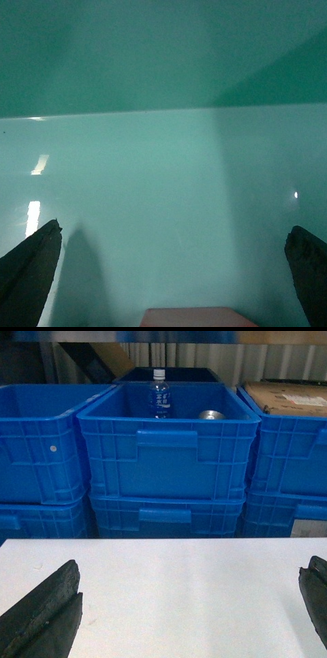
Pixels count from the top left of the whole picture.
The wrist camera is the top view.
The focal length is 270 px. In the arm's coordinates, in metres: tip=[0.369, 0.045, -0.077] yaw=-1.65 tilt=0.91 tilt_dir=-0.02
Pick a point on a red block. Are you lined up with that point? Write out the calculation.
Red block: pixel (192, 316)
Spot straight below the gripper: (172, 234)
Offset right in the picture ≈ 0.006 m
Offset up in the picture ≈ -0.028 m
Picture right, in the arm's axes = (cos(yaw), sin(yaw)) = (cos(-1.65), sin(-1.65)) = (-0.079, -0.997)
Picture up, in the arm's axes = (-sin(yaw), cos(yaw)) = (0.997, -0.079)
Move = offset right × picture right + offset up × picture up = 0.006 × (-0.079, -0.997) + (-0.028) × (0.997, -0.079) = (-0.028, -0.004) m
Goal = tip + move = (0.369, 0.045) + (-0.028, -0.004) = (0.341, 0.041) m
Distance to move = √((-0.028)² + (-0.004)²) = 0.028 m
Lined up (within 0.02 m)? 0.028 ≥ 0.02, so no
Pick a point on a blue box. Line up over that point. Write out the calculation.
Blue box: pixel (144, 61)
Spot straight below the gripper: (172, 234)
Offset right in the picture ≈ -0.008 m
Offset up in the picture ≈ 0.057 m
Picture right, in the arm's axes = (cos(yaw), sin(yaw)) = (cos(-1.65), sin(-1.65)) = (-0.079, -0.997)
Picture up, in the arm's axes = (-sin(yaw), cos(yaw)) = (0.997, -0.079)
Move = offset right × picture right + offset up × picture up = -0.008 × (-0.079, -0.997) + 0.057 × (0.997, -0.079) = (0.057, 0.003) m
Goal = tip + move = (0.369, 0.045) + (0.057, 0.003) = (0.426, 0.048) m
Distance to move = √(0.057² + 0.003²) = 0.057 m
Lined up already (within 0.02 m)? 0.057 ≥ 0.02, so no
